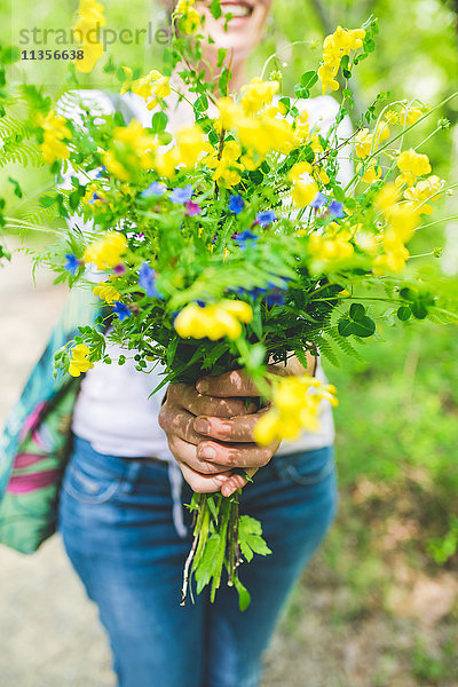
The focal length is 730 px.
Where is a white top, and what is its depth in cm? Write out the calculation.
Pixel: (125, 386)
Endpoints: (128, 455), (303, 101)
Apparent size = sqrt((303 - 128)^2 + (455 - 101)^2) = 395 px
Physical size: about 49.7 cm
Depth = focal length * physical size / apparent size = 730 * 49.7 / 395 = 91.9 cm
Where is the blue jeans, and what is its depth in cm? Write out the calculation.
Pixel: (157, 554)
Endpoints: (77, 573), (315, 550)
Apparent size = sqrt((315 - 77)^2 + (573 - 550)^2) = 239 px
Physical size: about 32.0 cm
Depth = focal length * physical size / apparent size = 730 * 32.0 / 239 = 97.7 cm
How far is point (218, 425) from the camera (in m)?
0.682
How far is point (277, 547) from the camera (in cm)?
98.1
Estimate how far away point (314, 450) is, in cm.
99.7
